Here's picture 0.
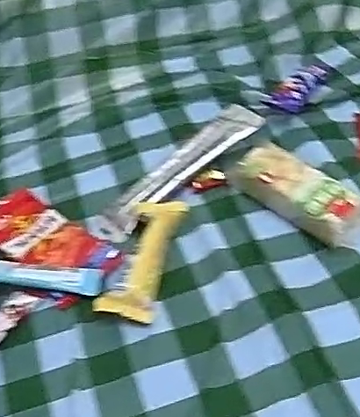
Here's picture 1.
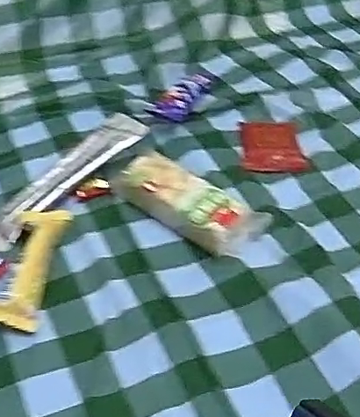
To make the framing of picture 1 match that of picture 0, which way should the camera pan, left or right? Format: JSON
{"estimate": "left"}
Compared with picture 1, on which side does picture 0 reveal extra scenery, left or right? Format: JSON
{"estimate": "left"}
